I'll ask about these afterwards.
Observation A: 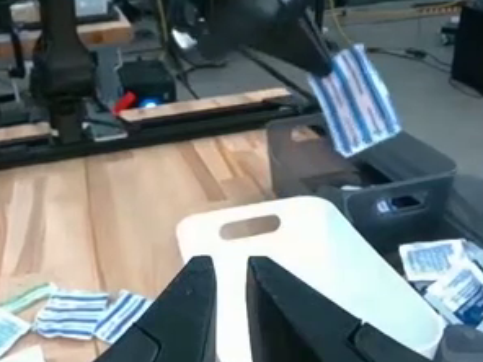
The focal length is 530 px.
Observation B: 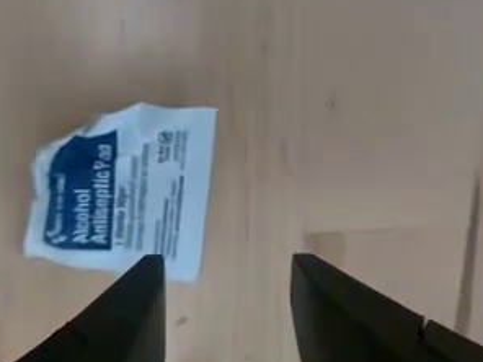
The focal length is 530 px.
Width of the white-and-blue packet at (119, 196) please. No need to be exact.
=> approx. 45 millimetres
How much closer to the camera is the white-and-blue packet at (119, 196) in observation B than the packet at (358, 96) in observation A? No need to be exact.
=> 276 millimetres
